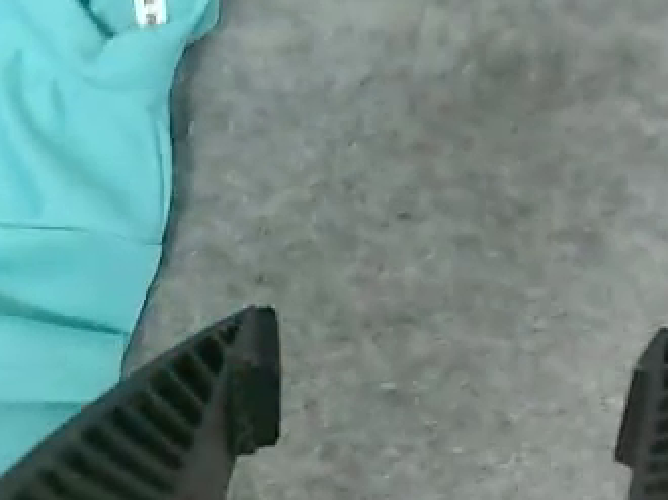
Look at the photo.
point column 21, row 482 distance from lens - 9.5 centimeters.
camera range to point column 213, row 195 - 30.5 centimeters.
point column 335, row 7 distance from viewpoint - 31.5 centimeters.
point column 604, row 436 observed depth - 33.5 centimeters.
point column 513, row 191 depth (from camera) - 32.9 centimeters.
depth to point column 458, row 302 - 32.4 centimeters.
